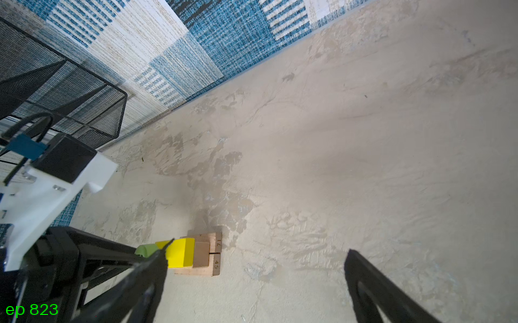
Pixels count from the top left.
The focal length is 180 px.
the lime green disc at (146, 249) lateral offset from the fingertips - left by 127 millimetres
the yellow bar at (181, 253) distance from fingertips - 165 millimetres
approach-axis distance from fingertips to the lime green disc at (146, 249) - 86 millimetres
